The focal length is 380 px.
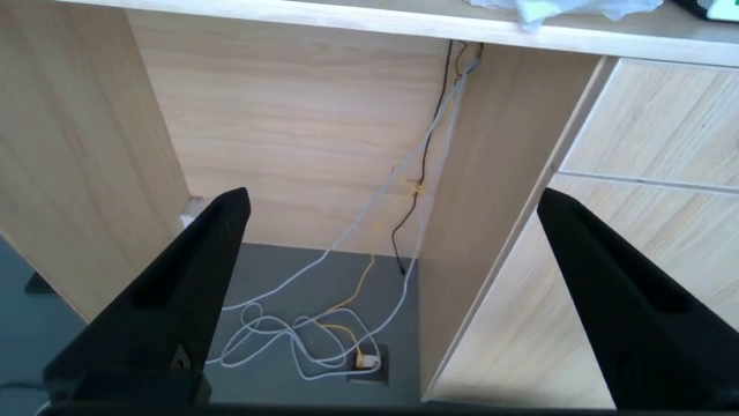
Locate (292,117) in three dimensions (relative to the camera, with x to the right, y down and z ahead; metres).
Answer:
(-0.193, -0.252, 0.958)

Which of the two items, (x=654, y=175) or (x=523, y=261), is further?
(x=523, y=261)

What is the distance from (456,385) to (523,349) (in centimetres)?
22.4

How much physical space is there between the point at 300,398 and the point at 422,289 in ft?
1.50

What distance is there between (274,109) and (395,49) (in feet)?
1.09

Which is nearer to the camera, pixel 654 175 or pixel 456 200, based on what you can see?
pixel 654 175

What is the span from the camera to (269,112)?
0.95 meters

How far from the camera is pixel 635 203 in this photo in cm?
43.8

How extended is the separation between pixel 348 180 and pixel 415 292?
0.42 metres

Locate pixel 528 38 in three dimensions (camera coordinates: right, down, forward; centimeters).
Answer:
(13.8, -15.6, 33.1)

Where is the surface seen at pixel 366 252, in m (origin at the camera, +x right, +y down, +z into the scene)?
(-0.010, 0.118, 1.292)

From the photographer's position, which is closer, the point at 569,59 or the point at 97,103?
the point at 569,59

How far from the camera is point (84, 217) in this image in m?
0.76

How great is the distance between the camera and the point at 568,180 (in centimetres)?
42.5

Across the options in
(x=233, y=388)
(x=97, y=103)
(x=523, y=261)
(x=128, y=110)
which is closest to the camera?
(x=523, y=261)

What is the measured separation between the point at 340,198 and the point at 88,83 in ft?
2.11

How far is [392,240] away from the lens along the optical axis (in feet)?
4.08

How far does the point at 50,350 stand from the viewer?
1060mm

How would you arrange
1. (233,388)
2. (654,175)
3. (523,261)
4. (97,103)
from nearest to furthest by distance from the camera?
(654,175) → (523,261) → (97,103) → (233,388)

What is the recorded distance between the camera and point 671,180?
0.41m

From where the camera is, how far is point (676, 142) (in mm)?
377

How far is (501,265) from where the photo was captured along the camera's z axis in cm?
55.4

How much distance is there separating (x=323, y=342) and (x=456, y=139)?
2.229 ft
